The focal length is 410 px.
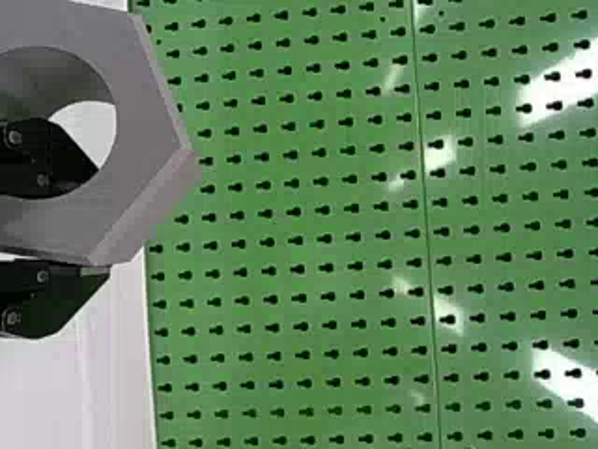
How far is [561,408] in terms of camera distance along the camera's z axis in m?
0.711

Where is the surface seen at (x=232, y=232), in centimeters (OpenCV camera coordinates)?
(-12.1, 1.5, 72.5)

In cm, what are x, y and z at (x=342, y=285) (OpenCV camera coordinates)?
(7.6, 10.7, 72.1)

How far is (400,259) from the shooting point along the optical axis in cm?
72.0

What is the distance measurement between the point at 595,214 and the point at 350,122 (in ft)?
1.459

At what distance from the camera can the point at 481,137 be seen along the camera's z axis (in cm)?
72.3

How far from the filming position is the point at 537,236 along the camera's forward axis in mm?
718

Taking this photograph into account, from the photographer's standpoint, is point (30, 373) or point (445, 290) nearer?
point (30, 373)

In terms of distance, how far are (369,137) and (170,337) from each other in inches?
20.02

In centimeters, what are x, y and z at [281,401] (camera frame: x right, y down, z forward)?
(-3.3, 31.7, 71.8)

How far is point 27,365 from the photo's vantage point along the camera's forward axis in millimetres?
458

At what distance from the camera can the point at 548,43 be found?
72.6 centimetres

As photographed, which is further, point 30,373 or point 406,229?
point 406,229

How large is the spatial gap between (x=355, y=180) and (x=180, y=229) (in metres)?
0.331

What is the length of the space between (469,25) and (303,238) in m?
0.475

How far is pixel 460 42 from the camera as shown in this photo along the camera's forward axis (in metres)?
0.728

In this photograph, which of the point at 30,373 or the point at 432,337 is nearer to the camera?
the point at 30,373

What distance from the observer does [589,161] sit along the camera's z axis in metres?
0.727

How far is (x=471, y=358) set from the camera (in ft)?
2.346

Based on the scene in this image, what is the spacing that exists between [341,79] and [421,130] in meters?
0.168

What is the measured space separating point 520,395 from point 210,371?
0.542 m
